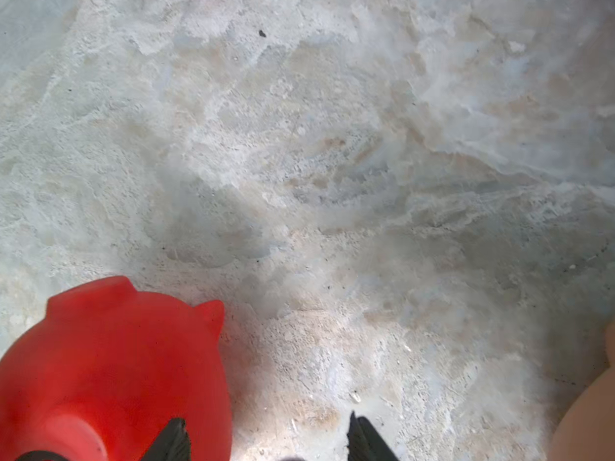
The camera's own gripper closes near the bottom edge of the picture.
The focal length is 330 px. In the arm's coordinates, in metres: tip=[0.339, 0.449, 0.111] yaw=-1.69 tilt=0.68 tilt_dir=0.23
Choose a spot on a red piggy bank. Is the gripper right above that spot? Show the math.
Red piggy bank: pixel (114, 368)
Spot straight below the gripper: (308, 370)
Offset right in the picture ≈ -0.058 m
Offset up in the picture ≈ 0.013 m
Picture right, in the arm's axes = (cos(yaw), sin(yaw)) = (cos(-1.69), sin(-1.69)) = (-0.119, -0.993)
Picture up, in the arm's axes = (-sin(yaw), cos(yaw)) = (0.993, -0.119)
Move = offset right * picture right + offset up * picture up = -0.058 * (-0.119, -0.993) + 0.013 * (0.993, -0.119) = (0.020, 0.056) m
Goal = tip + move = (0.339, 0.449) + (0.020, 0.056) = (0.359, 0.505) m
Length of the move = sqrt(0.020^2 + 0.056^2) = 0.059 m
Lined up (within 0.02 m)? 0.059 >= 0.02, so no
